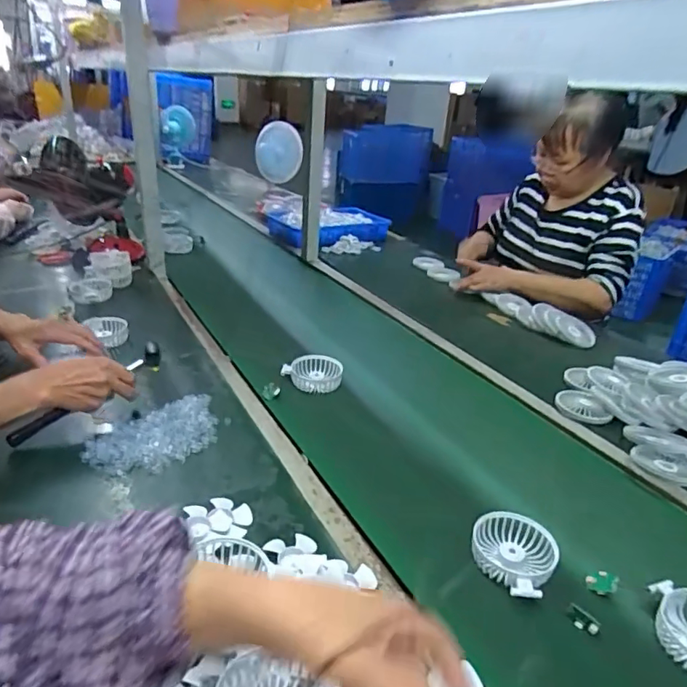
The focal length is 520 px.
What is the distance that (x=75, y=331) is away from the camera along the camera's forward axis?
2.897 feet

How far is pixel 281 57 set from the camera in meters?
0.583

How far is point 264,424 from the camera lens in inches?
31.54

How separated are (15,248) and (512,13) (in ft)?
5.643

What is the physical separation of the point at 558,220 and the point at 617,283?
26.0 cm

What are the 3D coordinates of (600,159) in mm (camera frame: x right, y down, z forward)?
(658, -470, 1419)

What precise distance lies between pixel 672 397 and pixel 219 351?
79.9 centimetres

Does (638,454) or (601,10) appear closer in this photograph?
(601,10)

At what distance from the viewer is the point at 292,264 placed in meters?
1.656

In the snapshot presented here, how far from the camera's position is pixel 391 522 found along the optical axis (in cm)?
77.5

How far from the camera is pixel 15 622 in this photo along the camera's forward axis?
28.3 centimetres

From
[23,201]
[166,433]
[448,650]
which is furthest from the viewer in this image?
[23,201]

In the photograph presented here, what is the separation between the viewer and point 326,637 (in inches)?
11.36

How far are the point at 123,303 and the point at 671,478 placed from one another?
3.693ft

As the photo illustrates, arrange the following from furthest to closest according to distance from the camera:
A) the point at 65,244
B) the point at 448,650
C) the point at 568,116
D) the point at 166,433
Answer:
the point at 65,244 > the point at 568,116 > the point at 166,433 > the point at 448,650

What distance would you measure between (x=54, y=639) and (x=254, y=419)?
0.529 meters

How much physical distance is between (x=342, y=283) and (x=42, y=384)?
2.942 ft

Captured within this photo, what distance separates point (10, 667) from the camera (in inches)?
10.83

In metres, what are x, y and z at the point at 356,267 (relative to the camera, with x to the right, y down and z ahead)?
(0.039, -0.238, 1.689)

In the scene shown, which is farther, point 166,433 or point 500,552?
point 166,433

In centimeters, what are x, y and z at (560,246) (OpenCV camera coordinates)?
(60.7, -26.8, 152.5)

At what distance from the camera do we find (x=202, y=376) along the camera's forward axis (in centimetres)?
93.4

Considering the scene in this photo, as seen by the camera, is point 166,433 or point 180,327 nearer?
point 166,433
